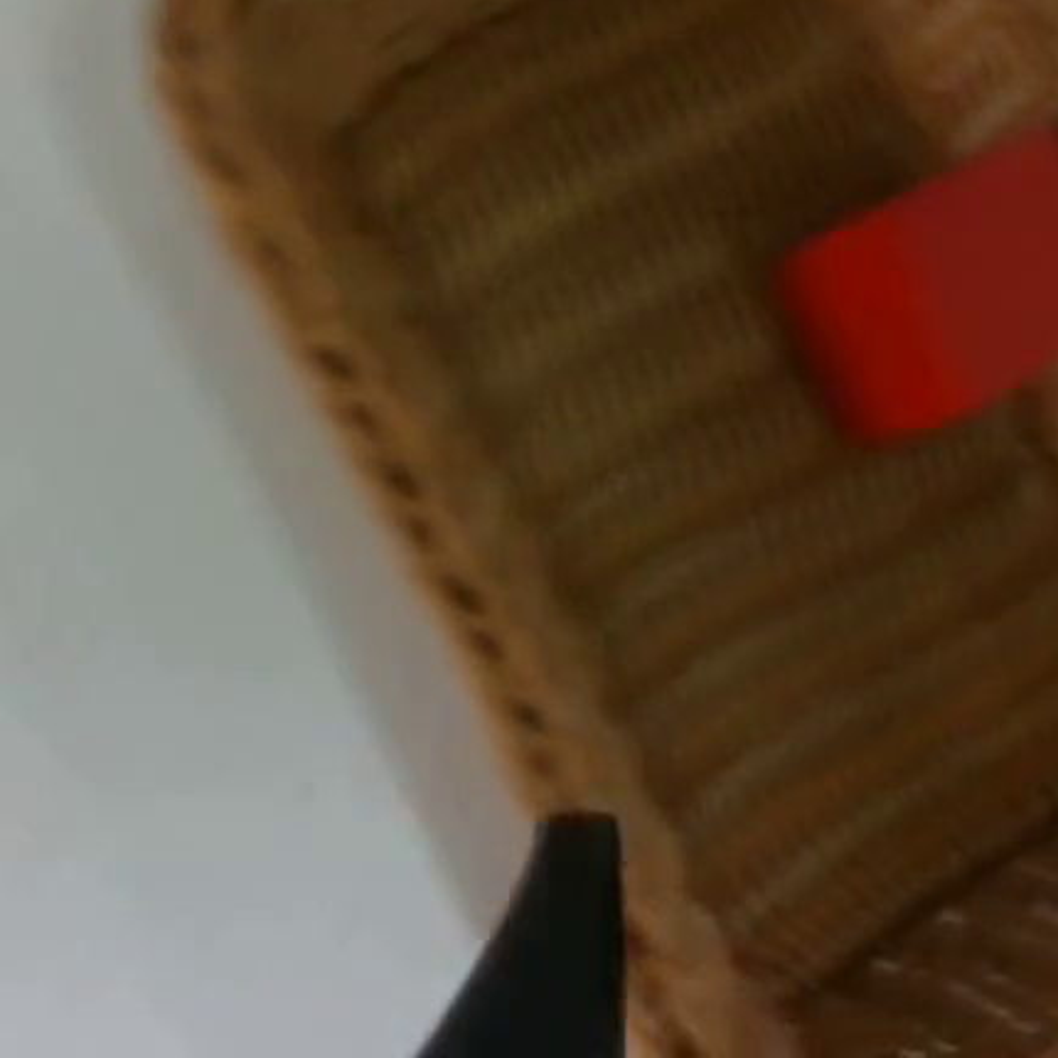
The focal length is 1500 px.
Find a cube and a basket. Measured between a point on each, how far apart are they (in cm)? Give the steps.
Cube: pixel (955, 284), depth ≈ 32.0 cm
Basket: pixel (377, 444), depth ≈ 30.1 cm
Gap across the image ≈ 12.5 cm
Depth gap = 32.0 - 30.1 = 1.9 cm
Straight-line distance = sqrt(gap across the image^2 + depth gap^2) = sqrt(12.5^2 + 1.9^2) = 12.6 cm
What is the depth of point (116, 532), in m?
0.338
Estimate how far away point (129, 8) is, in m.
0.347
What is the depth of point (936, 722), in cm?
36.7
